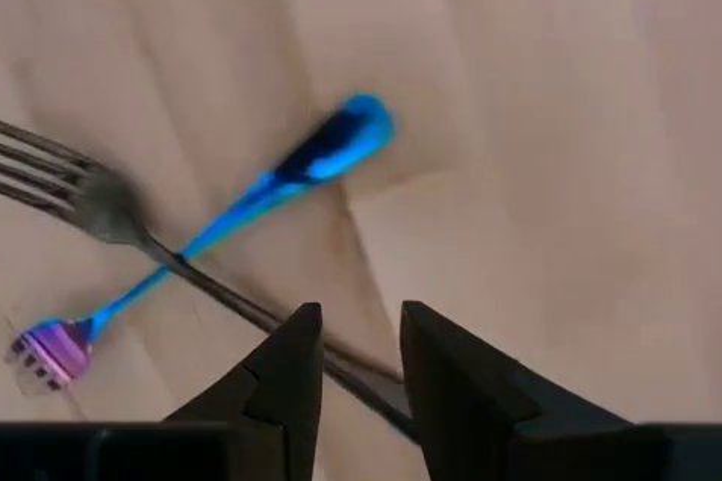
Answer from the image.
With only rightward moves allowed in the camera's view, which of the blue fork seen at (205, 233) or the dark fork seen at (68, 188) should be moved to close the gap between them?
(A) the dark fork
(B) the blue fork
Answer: A
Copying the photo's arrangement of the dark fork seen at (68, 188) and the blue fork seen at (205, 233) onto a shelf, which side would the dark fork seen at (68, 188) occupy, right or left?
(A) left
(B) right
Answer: A
